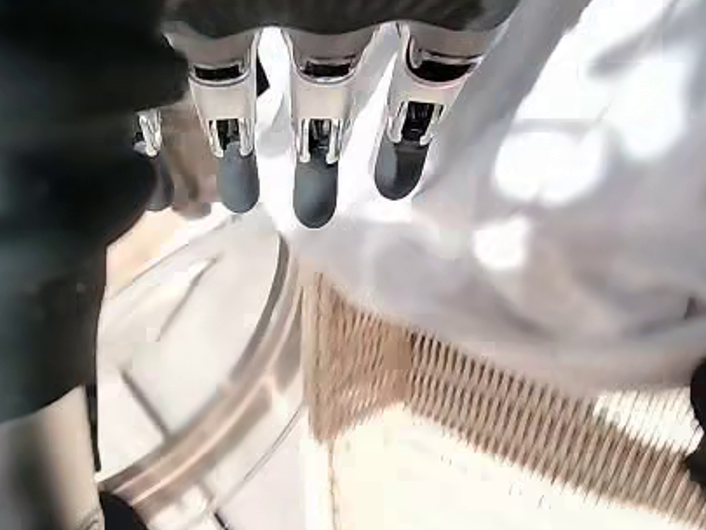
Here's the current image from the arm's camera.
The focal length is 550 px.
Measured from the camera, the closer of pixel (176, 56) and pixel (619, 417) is pixel (176, 56).
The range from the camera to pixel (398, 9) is 89 millimeters.
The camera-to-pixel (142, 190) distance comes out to 63 millimeters.
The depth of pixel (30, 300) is 55 millimeters.
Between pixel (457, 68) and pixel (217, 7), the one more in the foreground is pixel (217, 7).
